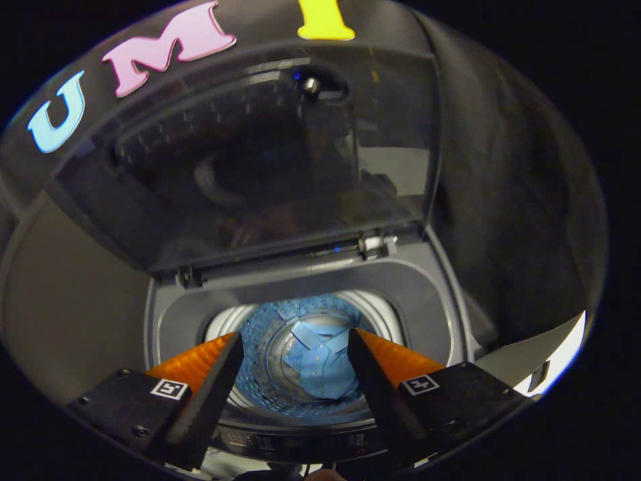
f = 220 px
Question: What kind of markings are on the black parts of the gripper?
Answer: Small black-and-white square markers

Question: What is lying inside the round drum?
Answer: A light blue cloth-like item

Question: At what distance from the camera does pixel 299,152 appear?
Answer: 15.5 cm

Question: depth of the top-loading washing machine @ 296,284
Answer: 25.5 cm

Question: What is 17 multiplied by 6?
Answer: 102

Question: which one is more distant pixel 382,184 or pixel 420,319
Answer: Pixel 420,319

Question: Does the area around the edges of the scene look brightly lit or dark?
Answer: Dark

Question: is pixel 238,303 nearer to camera compared to pixel 443,296
Answer: No

